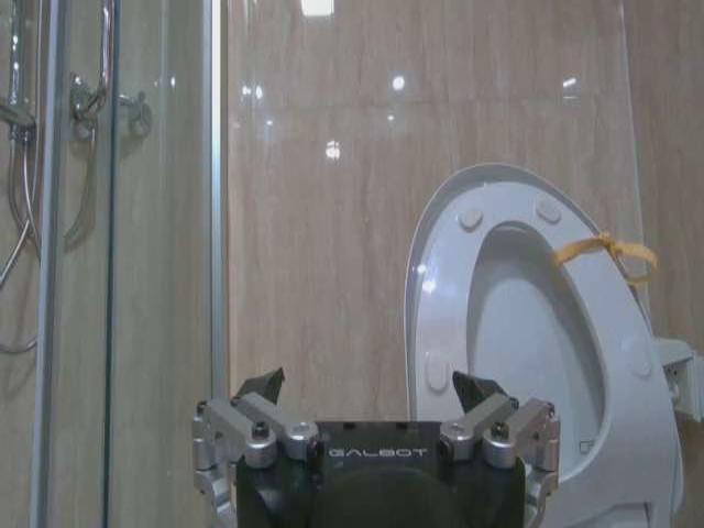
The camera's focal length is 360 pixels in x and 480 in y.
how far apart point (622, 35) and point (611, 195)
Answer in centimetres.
35 cm
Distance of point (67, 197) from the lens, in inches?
18 in
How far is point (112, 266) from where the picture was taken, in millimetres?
511 mm
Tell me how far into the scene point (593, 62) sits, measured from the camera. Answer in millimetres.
949 mm
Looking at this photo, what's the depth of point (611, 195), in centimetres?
89 cm
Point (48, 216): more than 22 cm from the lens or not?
yep
